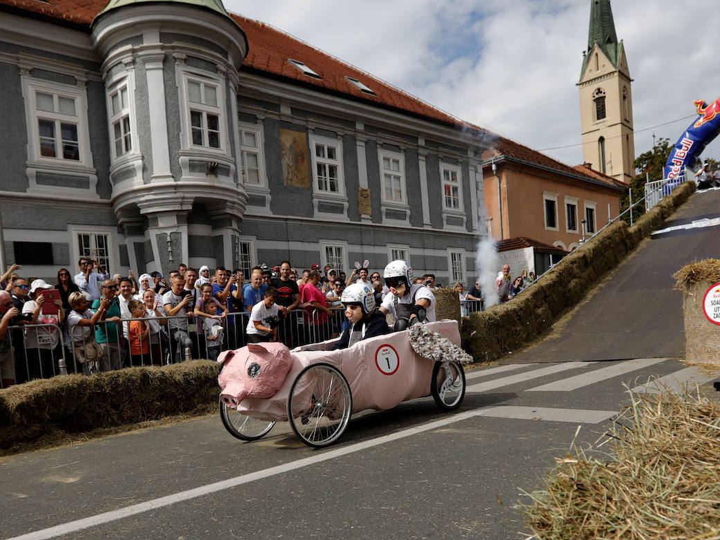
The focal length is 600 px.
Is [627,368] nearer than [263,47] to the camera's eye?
Yes

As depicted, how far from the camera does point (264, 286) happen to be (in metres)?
11.4

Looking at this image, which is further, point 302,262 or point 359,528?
point 302,262

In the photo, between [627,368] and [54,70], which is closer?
[627,368]

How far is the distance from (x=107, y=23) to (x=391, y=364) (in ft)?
50.2

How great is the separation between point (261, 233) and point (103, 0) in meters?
9.38

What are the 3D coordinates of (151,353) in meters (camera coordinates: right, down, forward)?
(-3.15, 1.28, 9.26)

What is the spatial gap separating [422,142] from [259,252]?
9.99 m

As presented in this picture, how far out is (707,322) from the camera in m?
9.14

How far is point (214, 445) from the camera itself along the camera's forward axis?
20.9 feet

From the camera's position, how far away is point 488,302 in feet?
80.2

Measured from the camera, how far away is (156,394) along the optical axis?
8237 millimetres

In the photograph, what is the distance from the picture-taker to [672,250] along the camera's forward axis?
17924 mm

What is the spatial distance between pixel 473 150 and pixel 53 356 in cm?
2411

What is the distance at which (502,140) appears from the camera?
3823cm

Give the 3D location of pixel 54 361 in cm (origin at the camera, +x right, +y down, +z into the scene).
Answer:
(-413, 125, 835)

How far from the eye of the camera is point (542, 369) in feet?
33.9

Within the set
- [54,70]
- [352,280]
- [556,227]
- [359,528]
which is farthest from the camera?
[556,227]

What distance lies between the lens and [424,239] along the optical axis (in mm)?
26140

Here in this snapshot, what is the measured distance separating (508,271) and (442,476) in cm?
1398

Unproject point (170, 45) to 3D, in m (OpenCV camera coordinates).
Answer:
(-5.35, -6.33, 17.57)

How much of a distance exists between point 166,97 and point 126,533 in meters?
15.8

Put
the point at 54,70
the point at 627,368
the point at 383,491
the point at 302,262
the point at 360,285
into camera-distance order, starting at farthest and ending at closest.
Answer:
the point at 302,262 → the point at 54,70 → the point at 627,368 → the point at 360,285 → the point at 383,491
